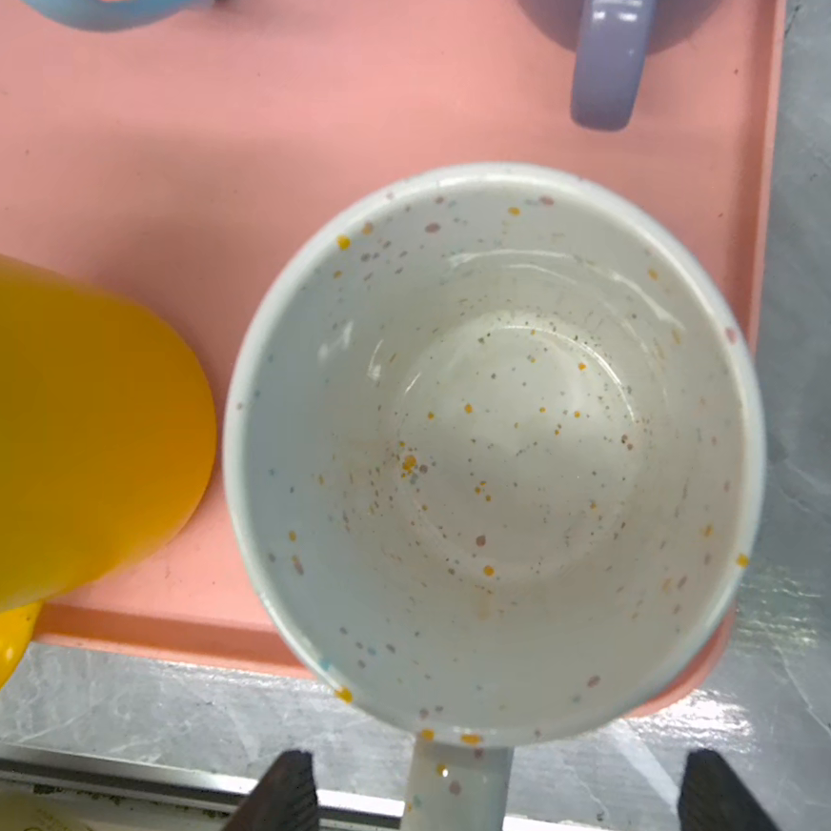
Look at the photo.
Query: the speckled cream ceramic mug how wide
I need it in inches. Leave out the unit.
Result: 3.4
